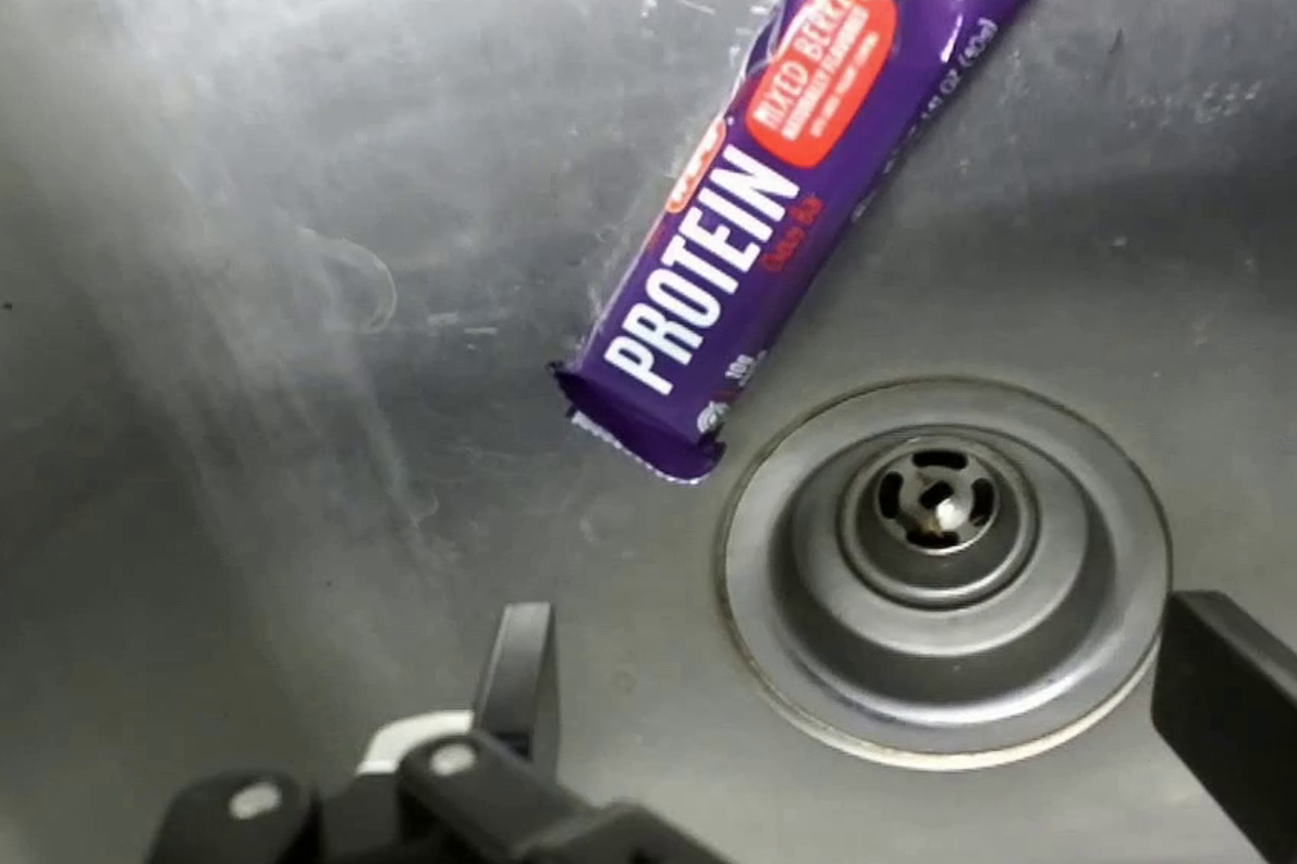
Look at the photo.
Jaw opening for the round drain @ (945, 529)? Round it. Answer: 11 cm.
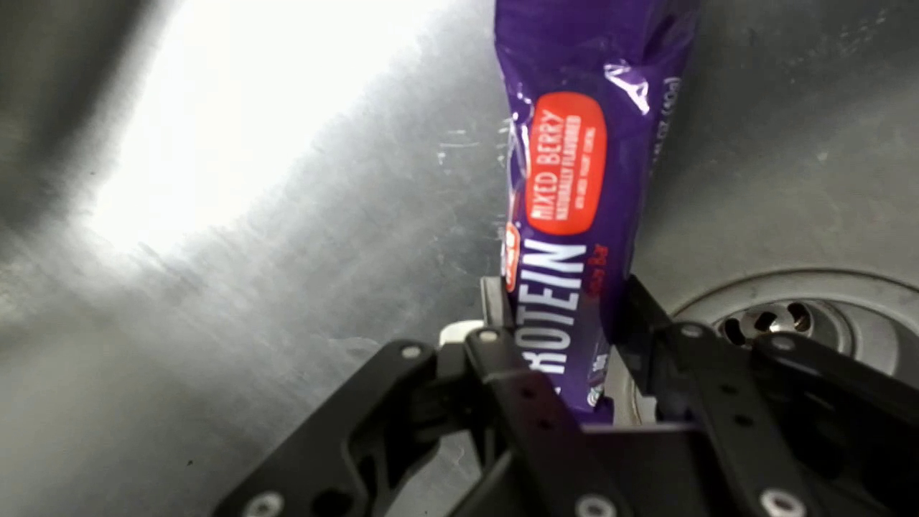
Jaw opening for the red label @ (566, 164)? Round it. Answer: 2 cm.
